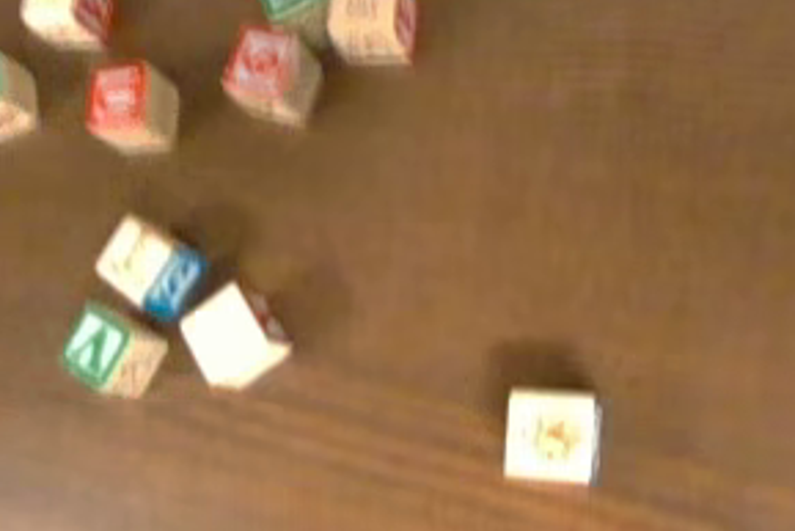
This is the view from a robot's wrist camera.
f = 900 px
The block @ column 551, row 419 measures 32 millimetres across.
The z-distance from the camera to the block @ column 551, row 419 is 322 millimetres.
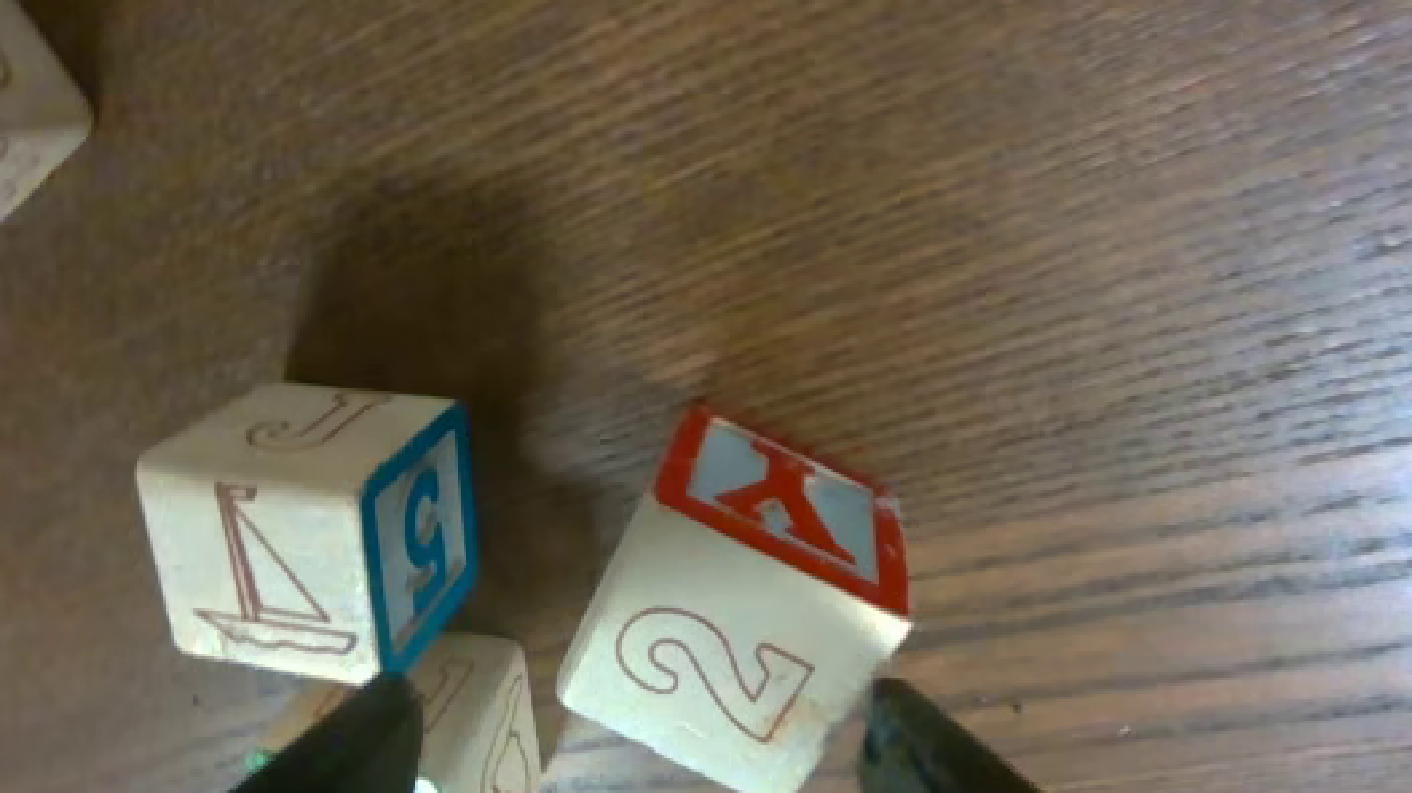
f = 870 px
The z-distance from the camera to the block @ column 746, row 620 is 92 millimetres.
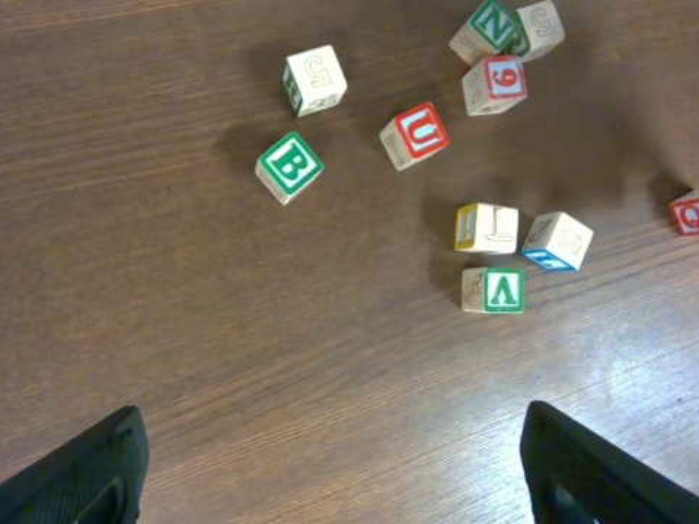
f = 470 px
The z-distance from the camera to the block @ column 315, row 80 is 292 millimetres.
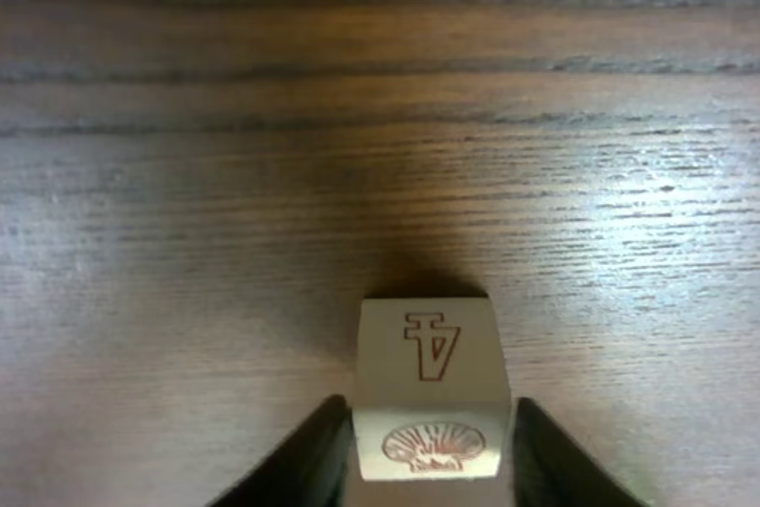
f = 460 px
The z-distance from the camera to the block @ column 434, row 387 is 87 millimetres.
